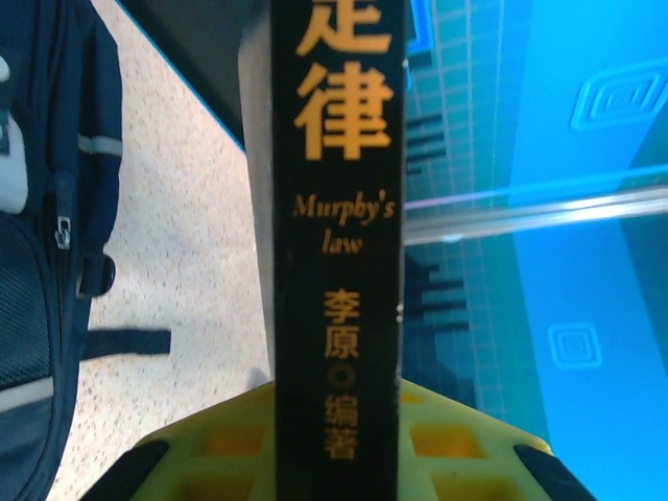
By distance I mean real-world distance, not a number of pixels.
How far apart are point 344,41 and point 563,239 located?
2.828 ft

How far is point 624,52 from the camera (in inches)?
19.26

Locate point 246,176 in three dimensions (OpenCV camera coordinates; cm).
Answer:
(-13.3, -11.1, 62.0)

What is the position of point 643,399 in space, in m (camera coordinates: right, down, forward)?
(0.500, 0.241, 0.650)

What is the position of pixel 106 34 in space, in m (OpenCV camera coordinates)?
(-0.166, -0.157, 0.294)

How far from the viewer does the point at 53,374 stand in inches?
8.52

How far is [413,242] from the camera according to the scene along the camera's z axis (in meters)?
0.870

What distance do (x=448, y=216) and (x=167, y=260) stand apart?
0.594m

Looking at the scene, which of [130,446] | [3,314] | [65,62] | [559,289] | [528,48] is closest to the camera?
[3,314]

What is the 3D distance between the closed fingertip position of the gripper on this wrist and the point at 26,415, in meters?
0.194

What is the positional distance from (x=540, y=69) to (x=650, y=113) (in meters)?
0.209

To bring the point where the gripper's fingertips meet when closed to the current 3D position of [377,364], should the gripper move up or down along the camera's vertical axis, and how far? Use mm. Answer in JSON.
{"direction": "up", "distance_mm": 20}

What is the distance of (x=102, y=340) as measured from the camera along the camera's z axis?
0.334m

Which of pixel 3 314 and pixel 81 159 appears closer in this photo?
pixel 3 314

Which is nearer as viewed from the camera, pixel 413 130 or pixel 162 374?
pixel 162 374

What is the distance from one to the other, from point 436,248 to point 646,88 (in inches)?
17.14

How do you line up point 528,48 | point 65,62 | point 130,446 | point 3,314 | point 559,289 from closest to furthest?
point 3,314, point 65,62, point 130,446, point 528,48, point 559,289

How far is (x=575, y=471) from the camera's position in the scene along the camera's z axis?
64.5 centimetres

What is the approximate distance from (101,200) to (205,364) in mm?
242

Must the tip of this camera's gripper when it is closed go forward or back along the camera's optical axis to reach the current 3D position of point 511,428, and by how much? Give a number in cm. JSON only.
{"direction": "back", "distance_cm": 2.6}

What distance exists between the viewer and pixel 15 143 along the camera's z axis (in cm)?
22.7

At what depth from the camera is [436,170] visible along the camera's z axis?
713 millimetres

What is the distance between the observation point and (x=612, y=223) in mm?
767

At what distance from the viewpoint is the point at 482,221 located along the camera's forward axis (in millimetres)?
832

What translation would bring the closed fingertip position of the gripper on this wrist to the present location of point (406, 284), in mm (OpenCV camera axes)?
(150, 38, 758)

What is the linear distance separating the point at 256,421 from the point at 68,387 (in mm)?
245

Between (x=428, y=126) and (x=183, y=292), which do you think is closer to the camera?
(x=183, y=292)
